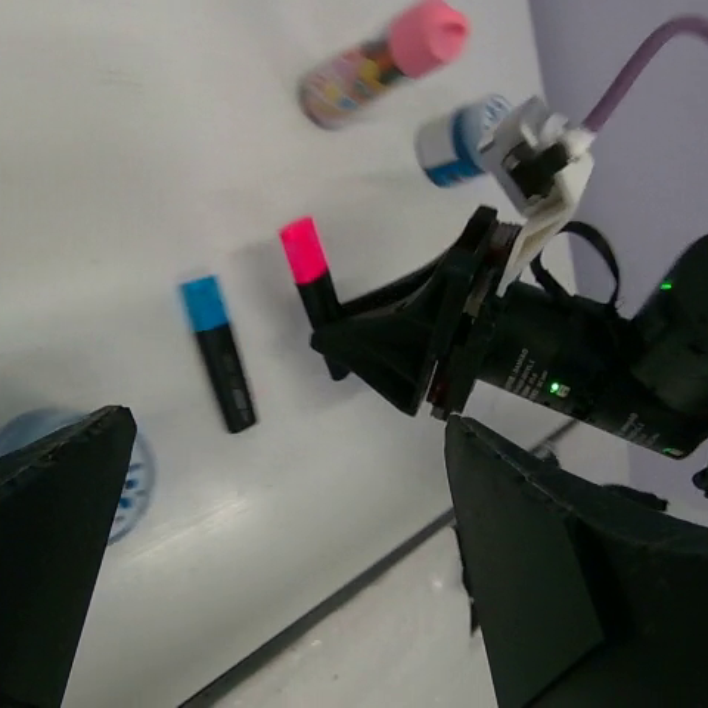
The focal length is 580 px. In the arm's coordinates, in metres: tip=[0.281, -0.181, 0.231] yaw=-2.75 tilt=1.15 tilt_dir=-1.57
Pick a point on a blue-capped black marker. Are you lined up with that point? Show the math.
Blue-capped black marker: pixel (201, 294)
Spot straight below the gripper: (35, 423)
Error right in the picture ~ 0.090 m
Error up in the picture ~ 0.083 m
Picture right, in the arm's axes = (cos(yaw), sin(yaw)) = (cos(-2.75), sin(-2.75)) = (-0.924, -0.382)
Picture up, in the arm's axes = (-sin(yaw), cos(yaw)) = (0.382, -0.924)
Move = error right * picture right + error up * picture up = 0.090 * (-0.924, -0.382) + 0.083 * (0.382, -0.924) = (-0.051, -0.111) m
Goal = tip + move = (0.281, -0.181) + (-0.051, -0.111) = (0.230, -0.292) m
Length of the move = sqrt((-0.051)**2 + (-0.111)**2) = 0.122 m
Lined up (within 0.02 m)? 0.122 >= 0.02, so no
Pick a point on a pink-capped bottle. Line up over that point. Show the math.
Pink-capped bottle: pixel (424, 37)
Spot straight below the gripper: (35, 423)
Error right in the picture ~ 0.174 m
Error up in the picture ~ 0.240 m
Picture right, in the arm's axes = (cos(yaw), sin(yaw)) = (cos(-2.75), sin(-2.75)) = (-0.924, -0.382)
Picture up, in the arm's axes = (-sin(yaw), cos(yaw)) = (0.382, -0.924)
Move = error right * picture right + error up * picture up = 0.174 * (-0.924, -0.382) + 0.240 * (0.382, -0.924) = (-0.069, -0.288) m
Goal = tip + move = (0.281, -0.181) + (-0.069, -0.288) = (0.212, -0.469) m
Length of the move = sqrt((-0.069)**2 + (-0.288)**2) = 0.296 m
Lined up before moving (within 0.02 m)? 0.296 >= 0.02, so no
